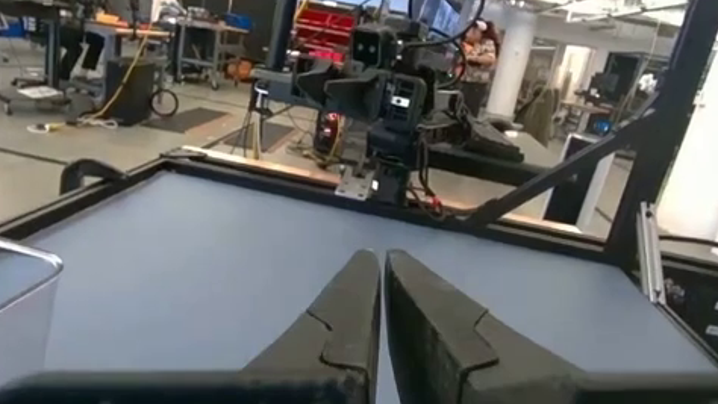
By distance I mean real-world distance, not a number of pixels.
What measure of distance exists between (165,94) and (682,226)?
15.699 ft

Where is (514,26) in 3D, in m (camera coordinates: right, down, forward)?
(1.327, -1.510, 4.203)

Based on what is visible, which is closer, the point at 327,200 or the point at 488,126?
the point at 327,200

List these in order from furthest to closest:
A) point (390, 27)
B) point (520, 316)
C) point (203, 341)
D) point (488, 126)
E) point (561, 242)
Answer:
1. point (488, 126)
2. point (561, 242)
3. point (390, 27)
4. point (520, 316)
5. point (203, 341)

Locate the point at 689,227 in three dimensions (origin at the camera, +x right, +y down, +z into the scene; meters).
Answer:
(2.401, 0.184, 3.653)

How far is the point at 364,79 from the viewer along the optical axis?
0.56 m

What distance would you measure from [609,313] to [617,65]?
430.3 cm

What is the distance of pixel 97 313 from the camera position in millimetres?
390

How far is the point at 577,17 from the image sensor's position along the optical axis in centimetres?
418.4

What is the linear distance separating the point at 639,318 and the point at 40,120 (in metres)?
4.29

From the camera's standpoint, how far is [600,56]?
13.963 ft

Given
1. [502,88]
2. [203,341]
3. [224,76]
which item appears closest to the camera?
[203,341]

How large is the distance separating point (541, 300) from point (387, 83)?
1.021 ft

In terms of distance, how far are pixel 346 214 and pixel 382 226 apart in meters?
0.06

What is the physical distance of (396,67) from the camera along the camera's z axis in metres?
0.62

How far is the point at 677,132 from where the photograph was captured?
69.6cm

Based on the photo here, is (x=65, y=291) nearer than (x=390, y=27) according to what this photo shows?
Yes

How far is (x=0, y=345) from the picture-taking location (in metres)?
0.24

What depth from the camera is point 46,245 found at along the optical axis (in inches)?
18.59

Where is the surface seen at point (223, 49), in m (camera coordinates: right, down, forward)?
(-1.476, -1.662, 5.199)

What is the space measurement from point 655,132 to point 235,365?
0.65m

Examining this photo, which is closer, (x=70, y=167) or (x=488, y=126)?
(x=70, y=167)

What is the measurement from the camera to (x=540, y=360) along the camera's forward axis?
0.203ft
